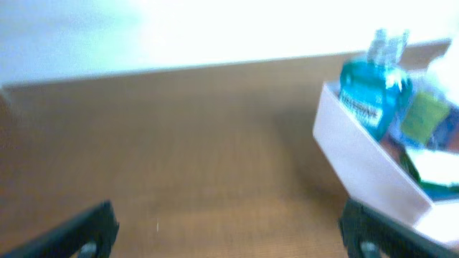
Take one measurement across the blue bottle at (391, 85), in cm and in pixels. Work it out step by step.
Actual size: about 6.7 cm
Endpoints: (362, 57), (407, 101)
Apparent size = sqrt((407 - 362)^2 + (101 - 57)^2) = 63 px
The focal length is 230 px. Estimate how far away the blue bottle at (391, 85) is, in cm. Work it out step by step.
Depth = focal length * actual size / apparent size = 230 * 6.7 / 63 = 24.5 cm
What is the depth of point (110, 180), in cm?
33.0
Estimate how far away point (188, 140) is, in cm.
38.5
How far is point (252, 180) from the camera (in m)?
0.317
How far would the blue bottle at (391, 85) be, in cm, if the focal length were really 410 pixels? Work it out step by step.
Depth = focal length * actual size / apparent size = 410 * 6.7 / 63 = 43.6 cm
